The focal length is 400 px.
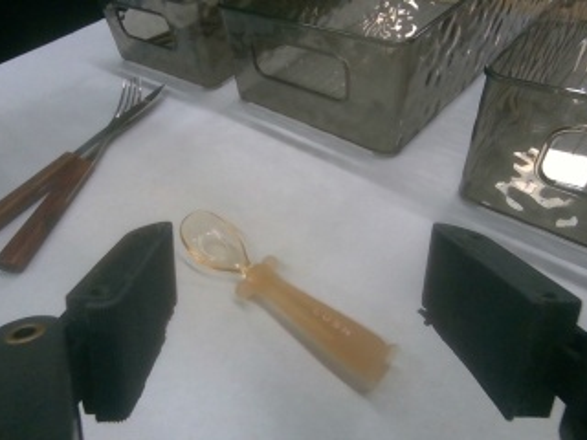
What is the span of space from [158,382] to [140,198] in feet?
0.429

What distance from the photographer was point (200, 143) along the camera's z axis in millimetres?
299

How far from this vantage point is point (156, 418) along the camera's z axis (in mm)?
166

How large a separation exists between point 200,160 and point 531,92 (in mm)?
200

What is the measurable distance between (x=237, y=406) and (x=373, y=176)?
158 millimetres

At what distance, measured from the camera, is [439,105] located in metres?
0.284

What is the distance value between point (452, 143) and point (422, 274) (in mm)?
109

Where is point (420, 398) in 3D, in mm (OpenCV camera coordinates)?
(51, 72, 165)

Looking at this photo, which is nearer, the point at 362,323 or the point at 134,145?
the point at 362,323

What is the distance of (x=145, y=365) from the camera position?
0.255 ft

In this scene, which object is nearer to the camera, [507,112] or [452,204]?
[507,112]

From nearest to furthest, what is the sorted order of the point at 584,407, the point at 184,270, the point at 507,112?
the point at 584,407 < the point at 507,112 < the point at 184,270

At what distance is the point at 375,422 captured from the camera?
0.160 meters

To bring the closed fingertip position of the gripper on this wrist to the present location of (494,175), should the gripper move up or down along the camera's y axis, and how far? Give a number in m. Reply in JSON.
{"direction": "up", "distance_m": 0.030}

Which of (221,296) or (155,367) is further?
(221,296)

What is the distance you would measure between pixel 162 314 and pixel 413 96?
21.0cm

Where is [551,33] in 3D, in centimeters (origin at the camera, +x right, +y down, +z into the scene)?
(14.9, -10.8, 24.2)

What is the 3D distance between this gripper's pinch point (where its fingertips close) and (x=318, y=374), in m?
0.087

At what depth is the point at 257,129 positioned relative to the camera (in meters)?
0.306

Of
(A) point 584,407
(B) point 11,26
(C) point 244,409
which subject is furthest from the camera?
(B) point 11,26

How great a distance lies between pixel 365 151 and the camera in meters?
0.275

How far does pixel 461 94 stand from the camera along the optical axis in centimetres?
30.9

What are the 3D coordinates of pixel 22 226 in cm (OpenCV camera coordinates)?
(-17.3, 0.4, 24.1)

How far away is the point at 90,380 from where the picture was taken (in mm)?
66

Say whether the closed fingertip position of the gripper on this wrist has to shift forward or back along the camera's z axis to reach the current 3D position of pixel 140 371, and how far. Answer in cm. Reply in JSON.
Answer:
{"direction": "back", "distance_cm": 3.8}

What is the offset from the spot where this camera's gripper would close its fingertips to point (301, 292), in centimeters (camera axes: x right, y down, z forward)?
(0.3, 2.8, 7.7)

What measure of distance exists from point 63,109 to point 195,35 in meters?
0.151
